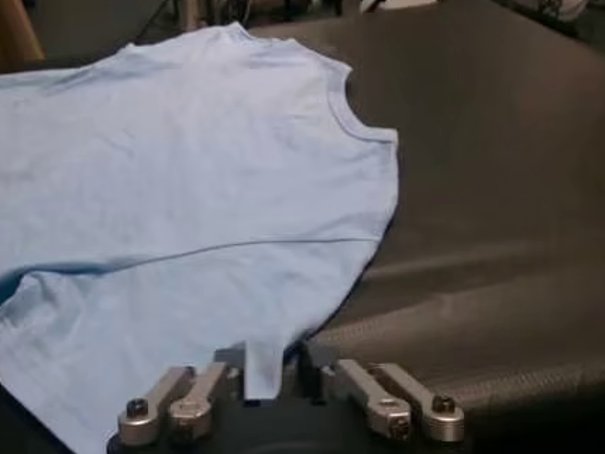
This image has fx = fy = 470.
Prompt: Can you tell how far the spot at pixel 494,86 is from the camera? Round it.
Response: 17in

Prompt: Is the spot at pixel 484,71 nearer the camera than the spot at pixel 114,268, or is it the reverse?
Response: The spot at pixel 114,268

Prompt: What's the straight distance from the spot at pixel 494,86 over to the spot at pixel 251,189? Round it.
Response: 10in

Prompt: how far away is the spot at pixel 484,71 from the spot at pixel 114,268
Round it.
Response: 15in

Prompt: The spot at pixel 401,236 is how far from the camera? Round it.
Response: 11in

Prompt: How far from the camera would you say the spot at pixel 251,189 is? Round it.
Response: 13in

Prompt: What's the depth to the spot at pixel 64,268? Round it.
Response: 10in

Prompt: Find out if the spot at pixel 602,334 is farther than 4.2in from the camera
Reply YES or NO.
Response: YES

